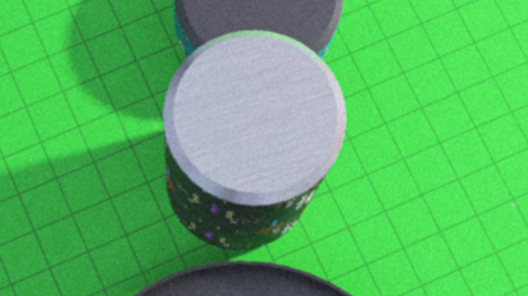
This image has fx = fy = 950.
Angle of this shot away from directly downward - 17 deg
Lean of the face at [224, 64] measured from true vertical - 90 deg
